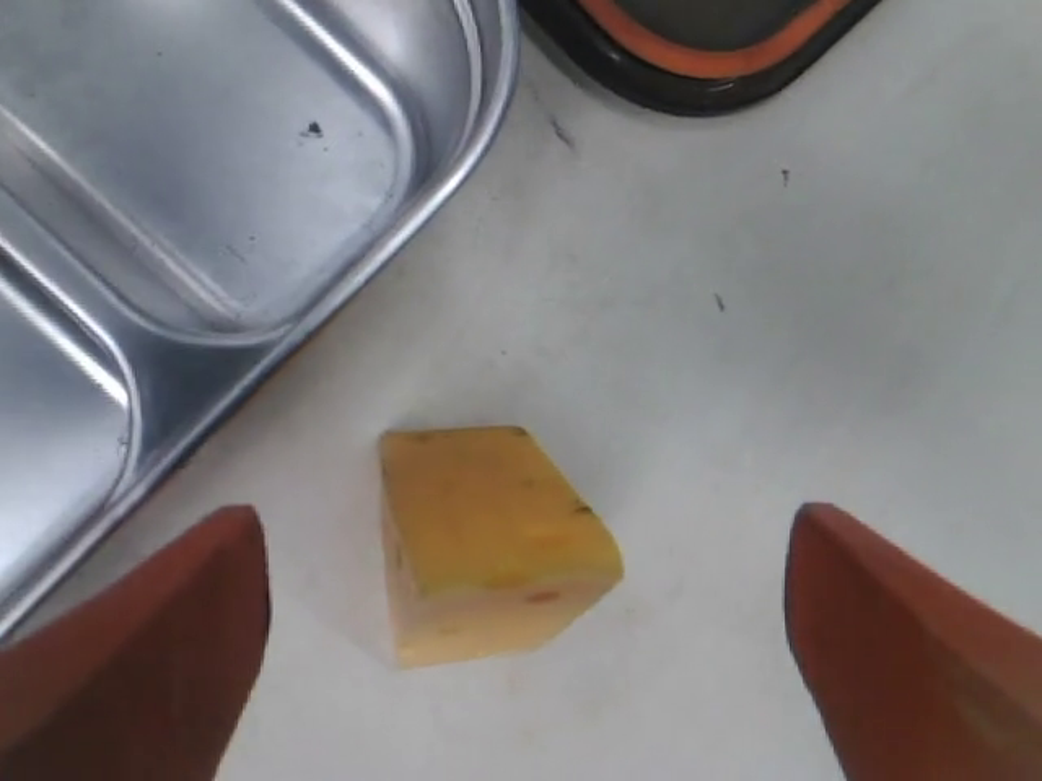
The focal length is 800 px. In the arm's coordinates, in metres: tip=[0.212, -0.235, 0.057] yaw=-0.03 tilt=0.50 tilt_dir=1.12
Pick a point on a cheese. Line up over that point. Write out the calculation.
Cheese: at (500, 557)
Where the gripper would land: (524, 564)
Error right in the picture ~ -0.003 m
Error up in the picture ~ 0.000 m
Picture right, in the arm's axes = (cos(yaw), sin(yaw)) = (cos(-0.03), sin(-0.03)) = (1.000, -0.030)
Picture up, in the arm's axes = (-sin(yaw), cos(yaw)) = (0.030, 1.000)
Move = error right * picture right + error up * picture up = -0.003 * (1.000, -0.030) + 0.000 * (0.030, 1.000) = (-0.003, 0.000) m
Target = tip + move = (0.212, -0.235) + (-0.003, 0.000) = (0.209, -0.235) m
Distance to move = sqrt((-0.003)**2 + 0.000**2) = 0.003 m
Lined up before moving (within 0.02 m)? 0.003 < 0.02, so yes
